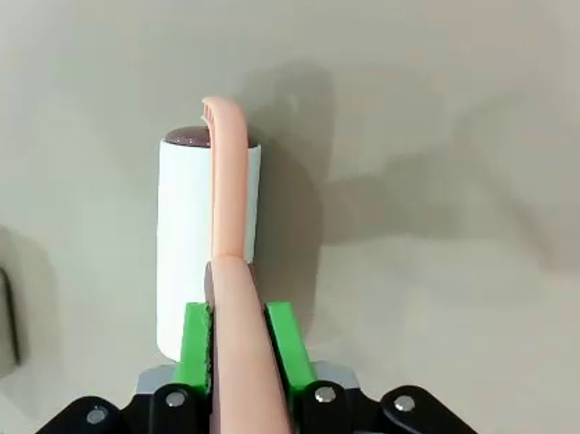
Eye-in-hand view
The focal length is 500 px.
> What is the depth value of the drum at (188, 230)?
About 21.1 cm.
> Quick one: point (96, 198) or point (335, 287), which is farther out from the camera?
Point (96, 198).
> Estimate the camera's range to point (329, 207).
About 22.0 cm.
